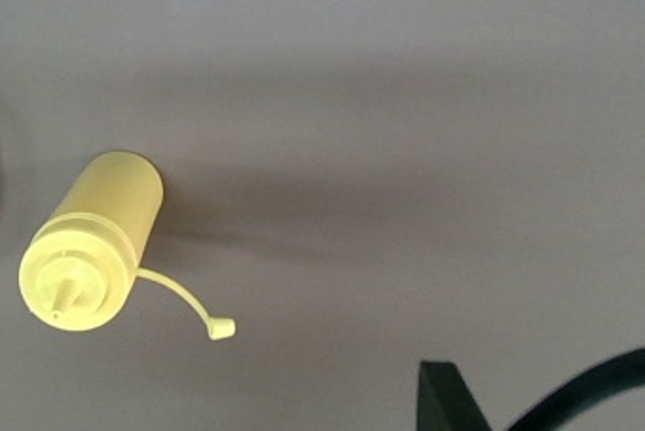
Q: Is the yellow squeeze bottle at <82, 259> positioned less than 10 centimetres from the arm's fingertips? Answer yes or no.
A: no
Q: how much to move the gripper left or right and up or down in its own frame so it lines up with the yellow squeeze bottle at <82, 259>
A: 8.2 centimetres to the left and 4.9 centimetres down
